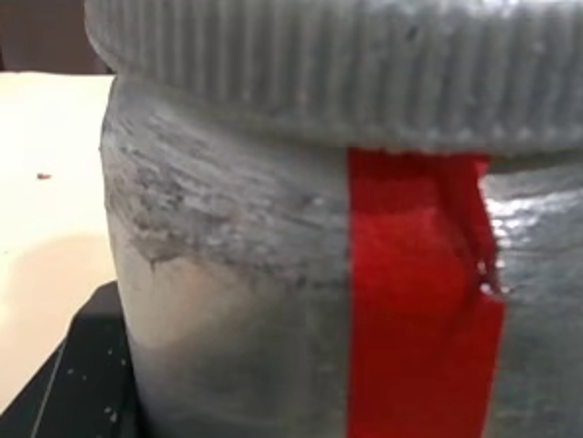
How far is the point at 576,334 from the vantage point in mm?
56

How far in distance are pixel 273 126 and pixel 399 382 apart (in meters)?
0.020

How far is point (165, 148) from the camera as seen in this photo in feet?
0.186

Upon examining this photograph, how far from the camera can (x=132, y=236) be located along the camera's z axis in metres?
0.060

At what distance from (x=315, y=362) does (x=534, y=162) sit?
21mm

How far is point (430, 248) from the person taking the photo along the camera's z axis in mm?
53

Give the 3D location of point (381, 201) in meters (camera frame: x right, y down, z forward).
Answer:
(0.006, -0.001, 0.053)

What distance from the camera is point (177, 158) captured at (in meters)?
0.056

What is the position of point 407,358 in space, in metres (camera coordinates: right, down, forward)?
(0.008, 0.010, 0.054)

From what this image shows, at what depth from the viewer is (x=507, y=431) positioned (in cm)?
5.7

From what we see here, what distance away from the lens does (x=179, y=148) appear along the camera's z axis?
56 millimetres

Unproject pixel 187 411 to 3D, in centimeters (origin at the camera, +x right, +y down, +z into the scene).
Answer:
(-0.8, 1.5, 6.1)

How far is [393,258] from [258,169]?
1.1cm

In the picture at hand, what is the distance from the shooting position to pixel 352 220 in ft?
0.173

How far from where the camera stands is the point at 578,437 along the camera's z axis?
60 mm

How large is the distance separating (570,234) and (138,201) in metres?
0.032
